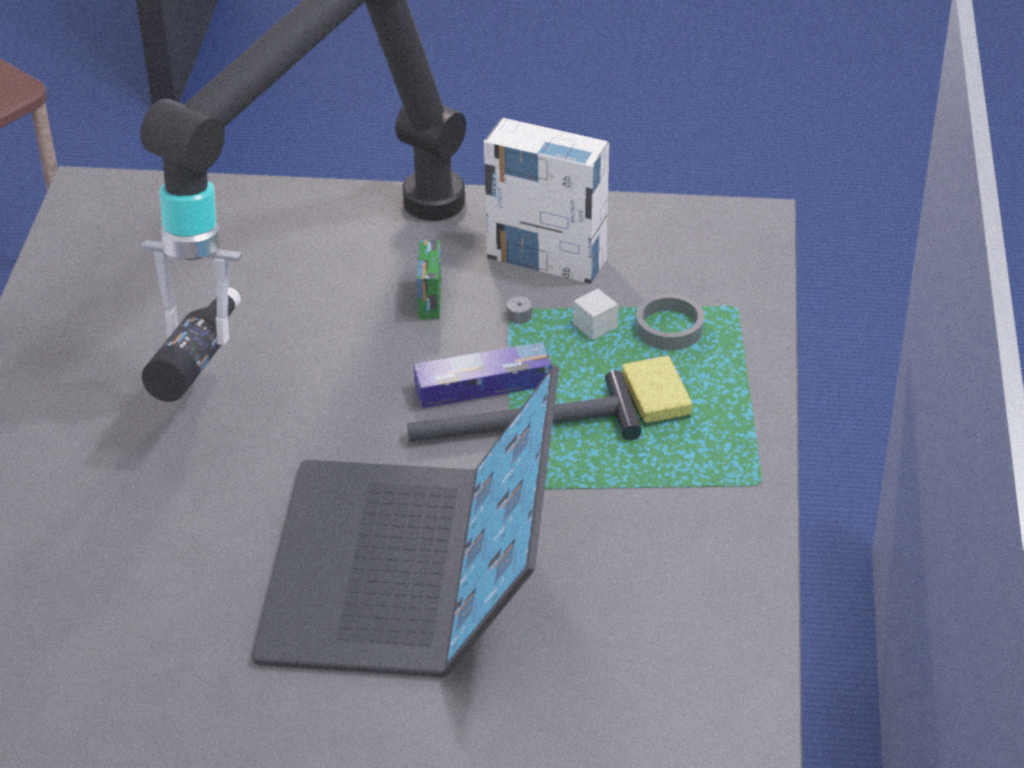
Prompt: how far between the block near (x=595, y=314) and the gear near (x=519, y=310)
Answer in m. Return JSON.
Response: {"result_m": 0.11}

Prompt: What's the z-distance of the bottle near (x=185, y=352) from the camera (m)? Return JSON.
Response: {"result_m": 2.63}

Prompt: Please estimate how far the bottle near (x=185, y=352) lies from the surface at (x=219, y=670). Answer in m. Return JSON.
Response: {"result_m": 0.43}

